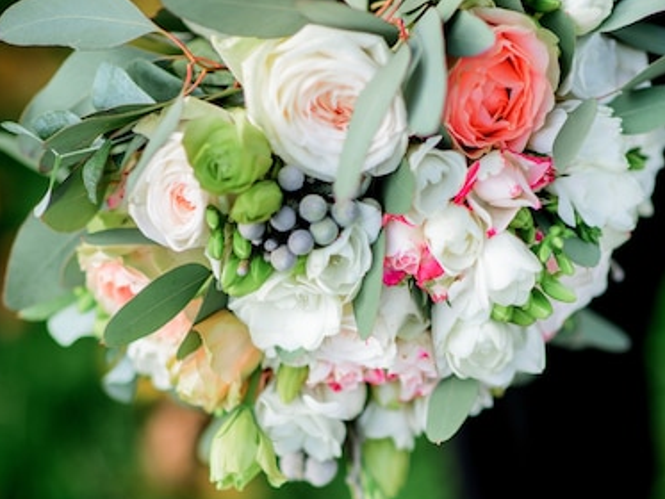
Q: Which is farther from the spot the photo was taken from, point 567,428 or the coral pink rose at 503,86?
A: Point 567,428, it's more distant.
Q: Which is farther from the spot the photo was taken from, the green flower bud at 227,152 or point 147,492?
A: Point 147,492, it's more distant.
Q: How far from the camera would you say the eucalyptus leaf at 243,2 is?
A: It's 77.6 cm away.
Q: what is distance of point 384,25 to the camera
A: 78.4 cm from the camera.
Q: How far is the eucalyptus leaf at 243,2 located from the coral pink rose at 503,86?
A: Somewhere around 11.8 cm.
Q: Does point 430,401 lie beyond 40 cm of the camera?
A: Yes.
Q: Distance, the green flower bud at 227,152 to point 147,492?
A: ~75.1 cm
